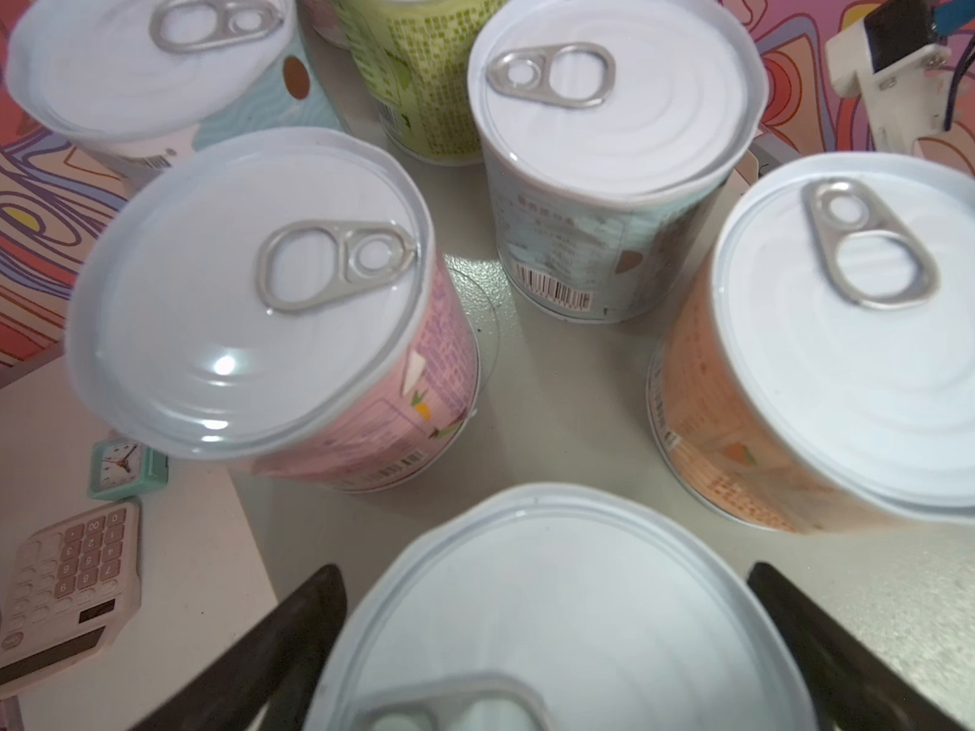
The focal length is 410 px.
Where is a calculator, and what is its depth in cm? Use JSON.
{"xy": [72, 600], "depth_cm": 41.4}
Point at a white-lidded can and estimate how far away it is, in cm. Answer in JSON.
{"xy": [272, 333], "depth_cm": 8.4}
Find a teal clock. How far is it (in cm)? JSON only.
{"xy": [130, 468], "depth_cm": 45.6}
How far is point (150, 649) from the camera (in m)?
0.419
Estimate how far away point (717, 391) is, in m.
0.088
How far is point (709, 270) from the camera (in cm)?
8.9
